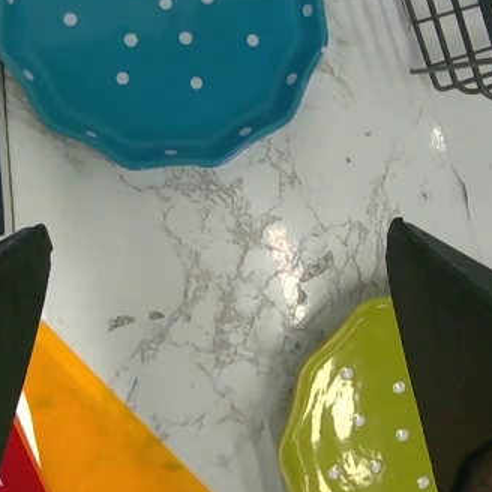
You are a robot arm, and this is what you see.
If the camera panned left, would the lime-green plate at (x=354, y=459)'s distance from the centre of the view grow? yes
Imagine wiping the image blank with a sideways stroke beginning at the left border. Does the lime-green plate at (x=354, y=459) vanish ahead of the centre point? no
